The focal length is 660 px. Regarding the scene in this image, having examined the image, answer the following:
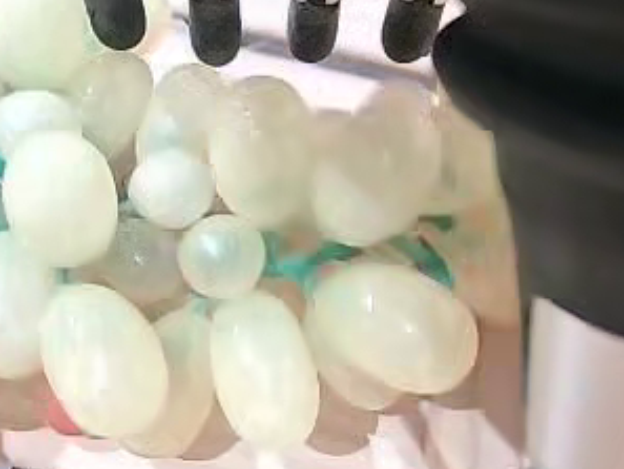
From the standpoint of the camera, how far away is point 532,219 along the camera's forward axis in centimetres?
6.7

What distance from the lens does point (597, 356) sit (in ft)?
0.223

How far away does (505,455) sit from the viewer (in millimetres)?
151

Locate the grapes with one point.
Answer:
(106, 270)

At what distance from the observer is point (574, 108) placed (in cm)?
5.7

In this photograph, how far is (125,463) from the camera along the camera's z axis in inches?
5.57

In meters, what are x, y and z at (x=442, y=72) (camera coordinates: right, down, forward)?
(0.013, -0.017, 0.068)

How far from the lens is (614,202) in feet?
0.194

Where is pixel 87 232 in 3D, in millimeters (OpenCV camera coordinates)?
(-50, 0, 141)

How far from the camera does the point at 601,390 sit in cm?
6.9

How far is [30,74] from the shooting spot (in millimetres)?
161
